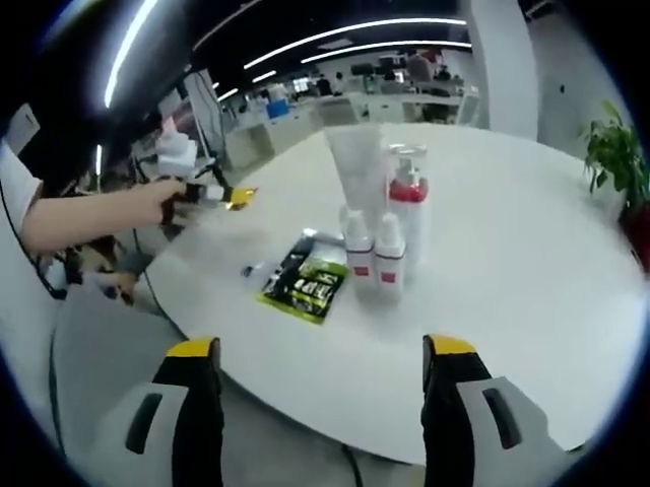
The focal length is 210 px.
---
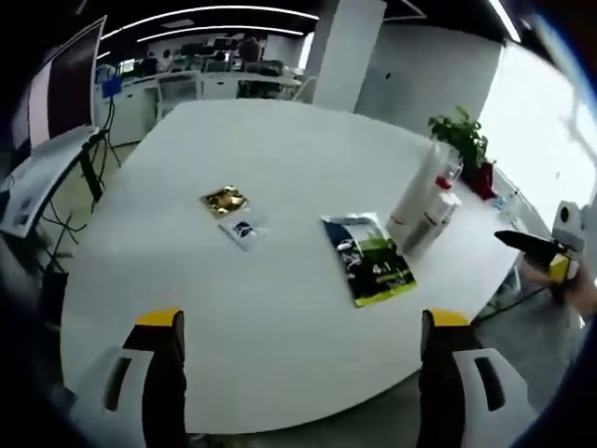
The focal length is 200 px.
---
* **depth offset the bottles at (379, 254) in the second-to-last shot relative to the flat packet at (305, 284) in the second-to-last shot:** -10.2 cm
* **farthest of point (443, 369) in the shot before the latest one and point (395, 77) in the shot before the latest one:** point (395, 77) in the shot before the latest one
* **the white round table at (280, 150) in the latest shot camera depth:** 47.4 cm
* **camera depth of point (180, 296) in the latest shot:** 18.8 cm
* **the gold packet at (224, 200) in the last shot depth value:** 31.1 cm
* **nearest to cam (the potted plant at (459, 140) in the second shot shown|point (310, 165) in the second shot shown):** point (310, 165) in the second shot shown
